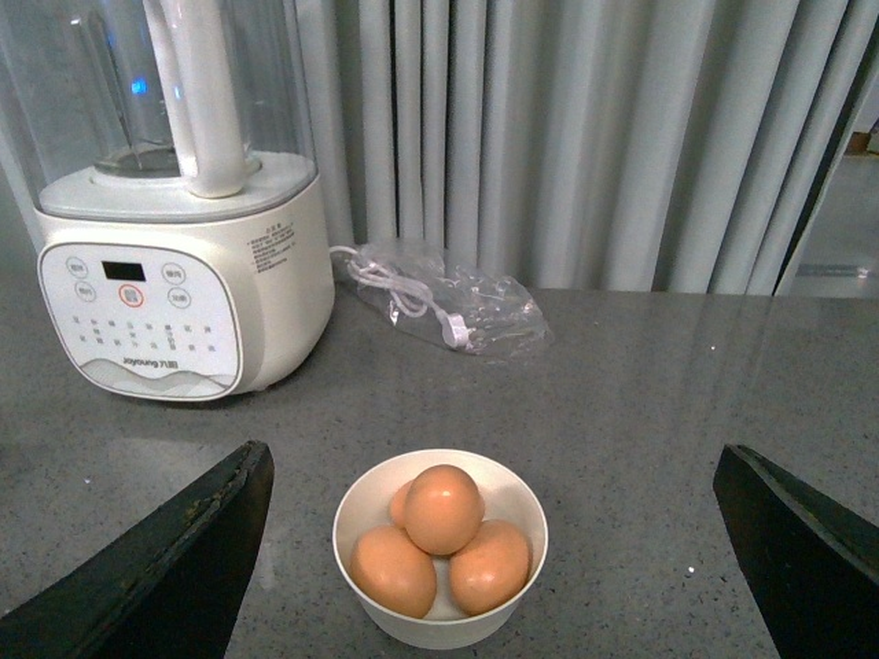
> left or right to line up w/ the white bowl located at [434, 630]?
left
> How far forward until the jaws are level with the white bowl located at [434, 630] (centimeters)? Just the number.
8.1
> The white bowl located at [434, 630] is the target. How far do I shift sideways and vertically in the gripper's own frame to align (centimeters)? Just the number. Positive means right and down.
[-1.1, 18.5]
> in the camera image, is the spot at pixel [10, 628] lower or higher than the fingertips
lower
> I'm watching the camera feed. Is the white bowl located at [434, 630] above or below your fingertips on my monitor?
below
